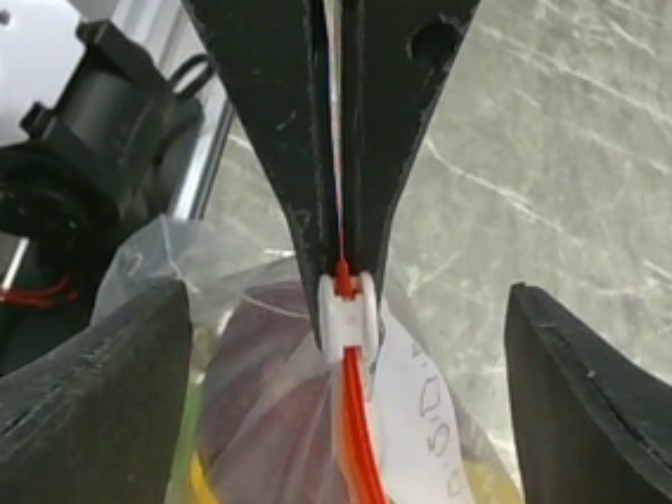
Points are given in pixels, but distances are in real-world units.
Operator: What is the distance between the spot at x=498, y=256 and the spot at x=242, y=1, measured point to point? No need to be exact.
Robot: 0.41 meters.
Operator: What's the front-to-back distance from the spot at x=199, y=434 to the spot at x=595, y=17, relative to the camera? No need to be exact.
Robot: 0.31 meters.
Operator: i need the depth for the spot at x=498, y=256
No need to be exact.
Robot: 0.52 meters.
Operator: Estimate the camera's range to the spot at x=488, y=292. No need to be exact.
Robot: 0.51 meters.
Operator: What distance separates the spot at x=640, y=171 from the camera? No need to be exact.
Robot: 0.55 meters.
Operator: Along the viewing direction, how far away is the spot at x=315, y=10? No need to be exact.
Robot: 0.13 meters.
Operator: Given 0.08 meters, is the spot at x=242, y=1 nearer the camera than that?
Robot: No.
